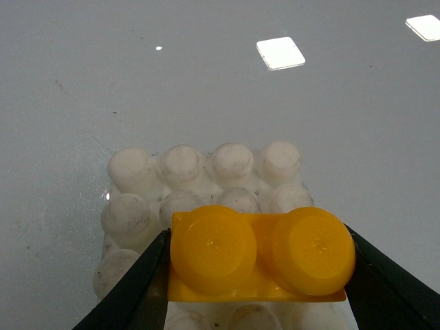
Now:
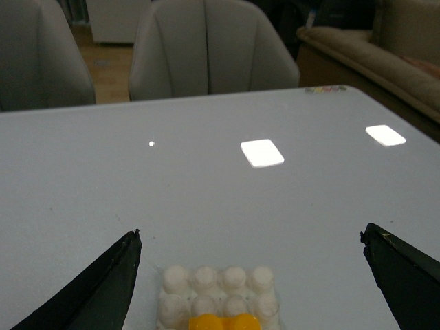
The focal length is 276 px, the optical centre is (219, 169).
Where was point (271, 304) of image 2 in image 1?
[299, 199]
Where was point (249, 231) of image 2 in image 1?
[257, 97]
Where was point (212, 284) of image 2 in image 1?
[194, 173]
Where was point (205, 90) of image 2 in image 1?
out of view
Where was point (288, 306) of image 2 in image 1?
[323, 203]
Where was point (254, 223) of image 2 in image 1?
[263, 87]
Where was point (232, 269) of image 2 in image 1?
[229, 148]
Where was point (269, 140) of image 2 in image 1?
out of view
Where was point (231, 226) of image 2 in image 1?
[227, 92]
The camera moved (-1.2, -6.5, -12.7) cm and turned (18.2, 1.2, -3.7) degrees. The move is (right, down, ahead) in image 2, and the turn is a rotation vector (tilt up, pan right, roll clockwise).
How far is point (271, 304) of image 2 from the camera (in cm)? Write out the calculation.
In image 1: (299, 199)
Lens distortion: small
Without the rotation = (299, 199) rotated by (-18.2, -1.2, 3.7) degrees = (295, 299)
Parallax in x = 295 - 271 = 24 px
Pixels from centre = 295 - 219 = 76 px
Depth = (focal length · move right - pixels from centre · move ahead) / parallax = (276 · (-1.2) - 76 · (-12.7)) / 24 = (-331.2 - (-965.2)) / 24 = 634 / 24 = 26.4 cm
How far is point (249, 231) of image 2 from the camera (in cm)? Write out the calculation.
In image 1: (257, 97)
Lens distortion: small
Without the rotation = (257, 97) rotated by (-18.2, -1.2, 3.7) degrees = (252, 189)
Parallax in y = 189 - 231 = -42 px
Pixels from centre = 189 - 169 = 20 px
Depth = (focal length · move down - pixels from centre · move ahead) / parallax = (276 · (-6.5) - 20 · (-12.7)) / (-42) = (-1794 - (-254)) / (-42) = -1540 / (-42) = 36.7 cm
